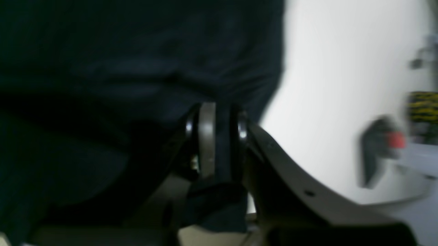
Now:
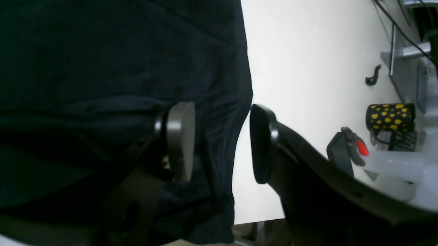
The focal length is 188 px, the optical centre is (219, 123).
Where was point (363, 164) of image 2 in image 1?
[397, 157]
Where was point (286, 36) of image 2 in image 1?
[328, 1]
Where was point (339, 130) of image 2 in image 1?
[377, 117]
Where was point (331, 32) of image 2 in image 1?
[379, 1]
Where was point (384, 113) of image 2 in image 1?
[425, 102]
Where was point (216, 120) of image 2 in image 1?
[242, 96]
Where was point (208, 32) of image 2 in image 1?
out of view
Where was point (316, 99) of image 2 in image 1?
[353, 81]
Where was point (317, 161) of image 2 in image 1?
on the gripper
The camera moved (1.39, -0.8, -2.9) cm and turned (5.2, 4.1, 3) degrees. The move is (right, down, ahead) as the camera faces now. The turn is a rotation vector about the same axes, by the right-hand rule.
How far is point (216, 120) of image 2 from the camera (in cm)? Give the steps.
Match in image 1: (242, 96)
Lens distortion: small
Without the rotation = (242, 96) rotated by (-5.2, -4.1, -3) degrees = (227, 113)
Parallax in x = 227 - 216 = 11 px
Pixels from centre = 227 - 219 = 8 px
Depth = (focal length · move right - pixels from centre · move ahead) / parallax = (188 · 1.39 - 8 · (-2.9)) / 11 = (261.32 - (-23.2)) / 11 = 284.52 / 11 = 25.9 cm
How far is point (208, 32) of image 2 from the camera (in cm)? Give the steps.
Match in image 1: out of view, so can't triangulate
Estimated depth ≈ 24.6 cm
